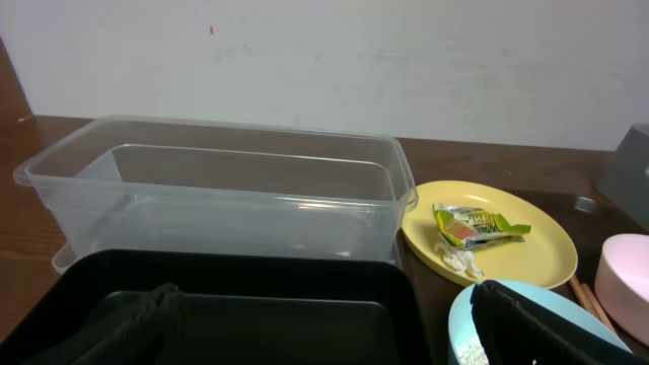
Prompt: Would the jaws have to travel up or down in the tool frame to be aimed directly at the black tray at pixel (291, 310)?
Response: Down

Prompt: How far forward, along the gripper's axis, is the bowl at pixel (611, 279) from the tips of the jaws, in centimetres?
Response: 14.4cm

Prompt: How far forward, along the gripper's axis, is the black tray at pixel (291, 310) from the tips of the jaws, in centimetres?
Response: 13.1cm

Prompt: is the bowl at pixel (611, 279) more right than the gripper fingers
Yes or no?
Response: Yes

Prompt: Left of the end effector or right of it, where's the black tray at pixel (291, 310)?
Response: Left

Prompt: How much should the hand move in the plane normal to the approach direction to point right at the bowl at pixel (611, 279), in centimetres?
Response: Right: 24.4cm / down: 12.4cm

